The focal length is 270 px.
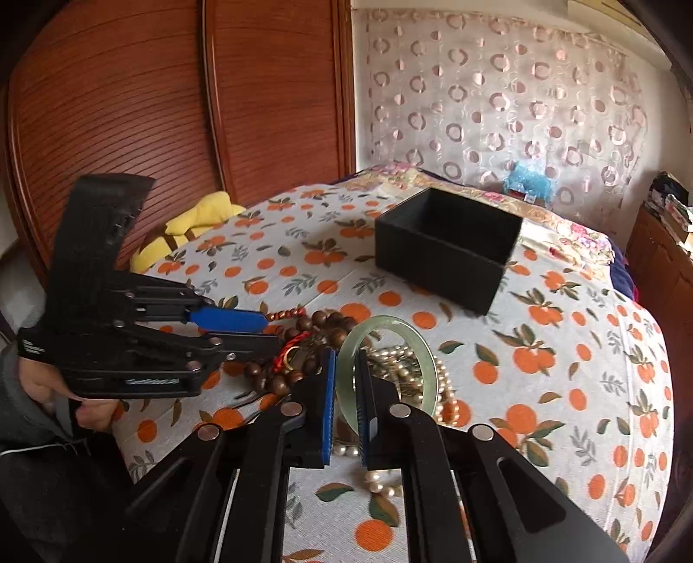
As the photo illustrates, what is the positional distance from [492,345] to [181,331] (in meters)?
0.284

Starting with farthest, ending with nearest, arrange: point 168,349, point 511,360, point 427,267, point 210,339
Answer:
1. point 427,267
2. point 511,360
3. point 210,339
4. point 168,349

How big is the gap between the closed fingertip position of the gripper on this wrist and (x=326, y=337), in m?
0.071

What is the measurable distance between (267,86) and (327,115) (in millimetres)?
395

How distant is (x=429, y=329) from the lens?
0.702 feet

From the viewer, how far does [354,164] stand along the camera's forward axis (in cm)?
227.9

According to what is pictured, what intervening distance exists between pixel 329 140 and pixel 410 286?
1.202 meters

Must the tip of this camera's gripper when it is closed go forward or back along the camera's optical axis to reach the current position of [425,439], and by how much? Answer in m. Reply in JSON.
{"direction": "back", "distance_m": 0.066}

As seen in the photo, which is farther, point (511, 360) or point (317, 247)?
point (317, 247)

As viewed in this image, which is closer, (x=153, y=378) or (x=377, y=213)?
(x=153, y=378)

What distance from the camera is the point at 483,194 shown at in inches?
46.38

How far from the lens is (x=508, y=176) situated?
1596 millimetres

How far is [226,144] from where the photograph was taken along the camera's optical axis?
2.496 feet

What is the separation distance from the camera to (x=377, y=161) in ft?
7.098

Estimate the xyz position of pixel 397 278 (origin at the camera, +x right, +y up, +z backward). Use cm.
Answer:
(5.3, 1.4, -26.6)

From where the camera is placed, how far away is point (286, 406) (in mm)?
78

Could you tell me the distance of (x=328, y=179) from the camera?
1.297 m

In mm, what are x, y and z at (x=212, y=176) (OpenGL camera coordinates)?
(-476, 416, -806)

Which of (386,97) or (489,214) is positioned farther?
(386,97)

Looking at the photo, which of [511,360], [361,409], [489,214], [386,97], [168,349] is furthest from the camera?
[386,97]

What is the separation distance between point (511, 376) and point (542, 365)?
0.121 ft

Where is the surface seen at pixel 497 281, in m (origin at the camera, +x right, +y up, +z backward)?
(0.123, 0.009, -0.189)

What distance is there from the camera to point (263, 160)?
934 mm

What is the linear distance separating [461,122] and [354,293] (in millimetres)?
2008

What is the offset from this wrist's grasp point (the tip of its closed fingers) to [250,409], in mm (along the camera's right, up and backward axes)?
(-67, -46, -38)

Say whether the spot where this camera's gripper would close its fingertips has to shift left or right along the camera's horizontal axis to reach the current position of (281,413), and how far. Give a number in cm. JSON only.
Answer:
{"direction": "left", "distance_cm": 2.1}

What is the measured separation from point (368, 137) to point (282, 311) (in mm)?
2301
